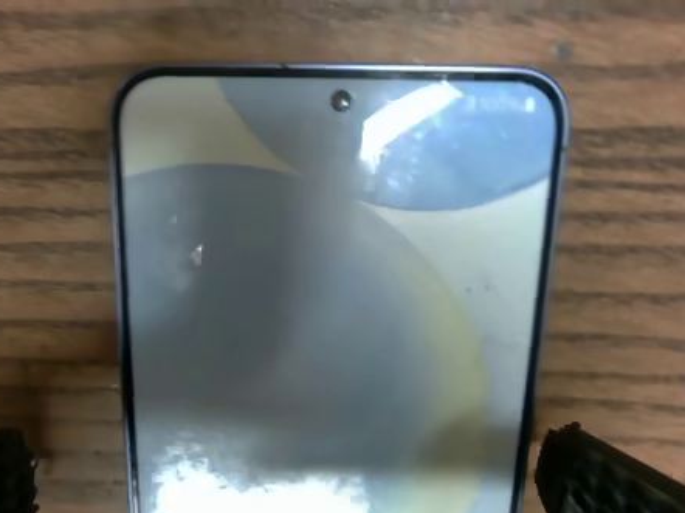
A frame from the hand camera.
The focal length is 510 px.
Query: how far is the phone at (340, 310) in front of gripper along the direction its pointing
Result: 0.7 cm or so.
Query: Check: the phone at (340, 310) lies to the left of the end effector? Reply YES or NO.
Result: NO
